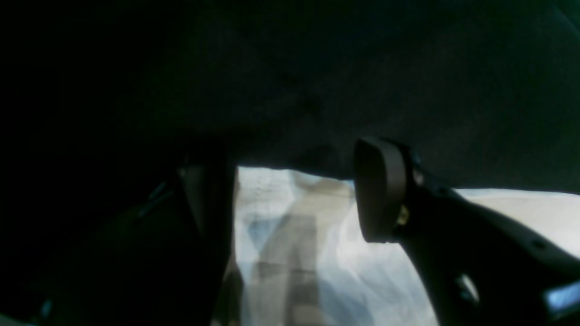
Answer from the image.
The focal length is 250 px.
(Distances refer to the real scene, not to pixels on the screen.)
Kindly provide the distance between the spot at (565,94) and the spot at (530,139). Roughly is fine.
About 5 centimeters
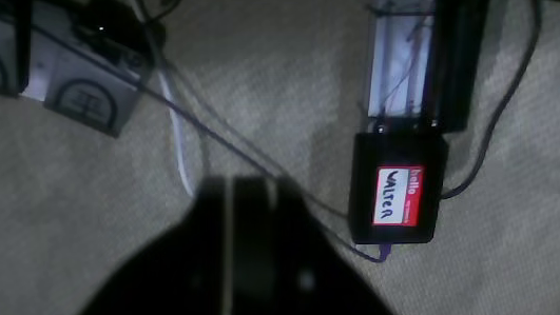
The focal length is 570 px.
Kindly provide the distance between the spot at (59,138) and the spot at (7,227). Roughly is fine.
About 14 centimeters
